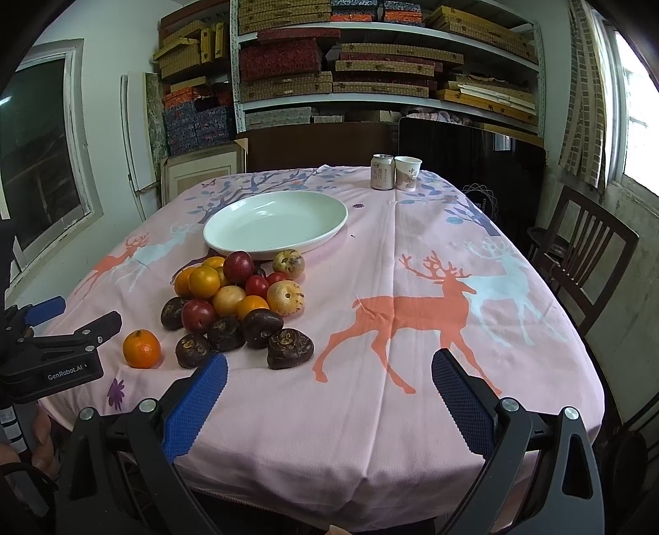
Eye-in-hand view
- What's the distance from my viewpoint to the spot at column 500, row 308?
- ~26.3 cm
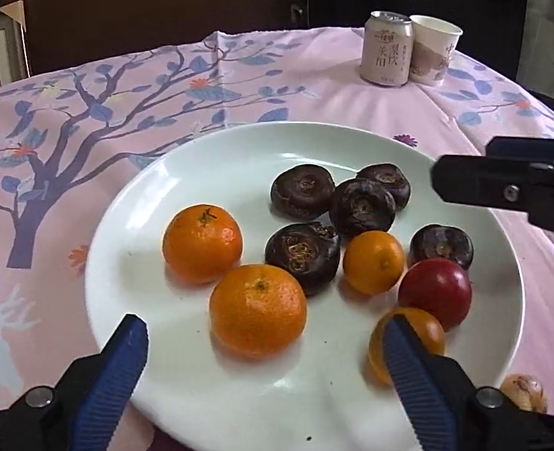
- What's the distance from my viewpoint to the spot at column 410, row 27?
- ~40.9 cm
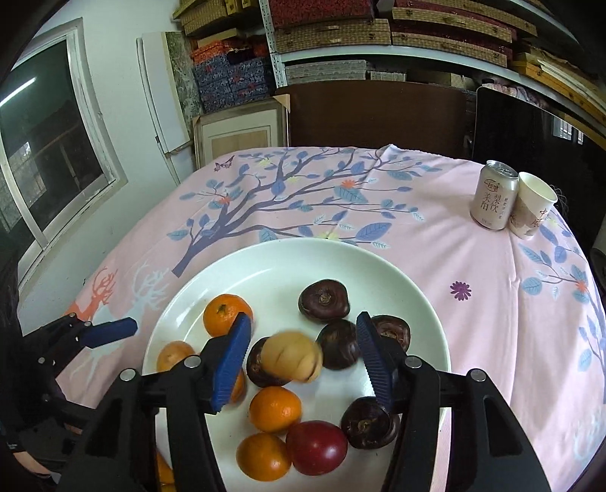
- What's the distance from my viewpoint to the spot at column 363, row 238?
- ~28.5 cm
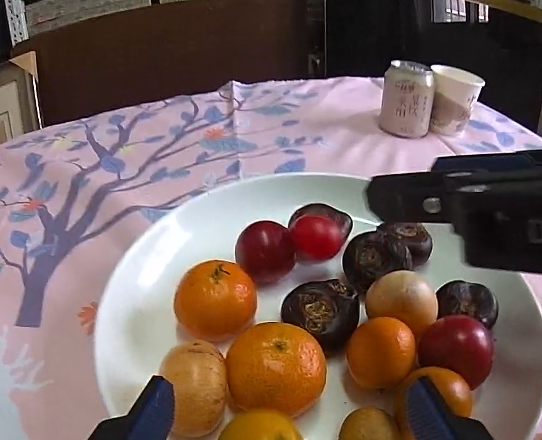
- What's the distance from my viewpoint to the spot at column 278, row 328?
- ~16.8 cm
